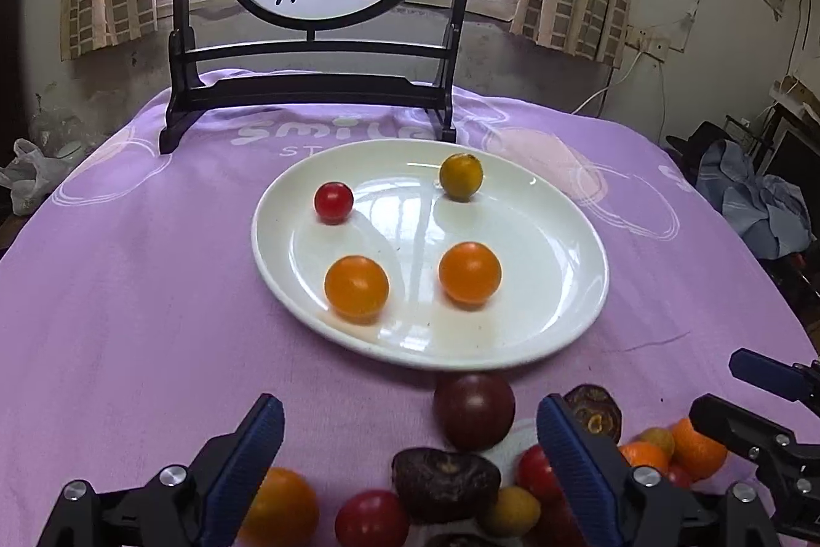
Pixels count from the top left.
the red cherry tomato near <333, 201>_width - 3.0cm
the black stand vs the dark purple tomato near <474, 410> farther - the black stand
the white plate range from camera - 29.9cm
